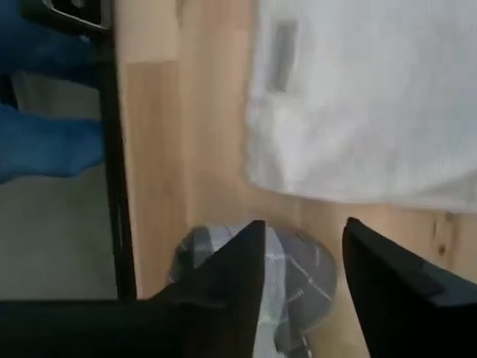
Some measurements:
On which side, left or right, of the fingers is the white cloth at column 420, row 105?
right
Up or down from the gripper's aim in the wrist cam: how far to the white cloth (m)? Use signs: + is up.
0.032
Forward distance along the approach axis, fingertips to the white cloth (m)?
0.088
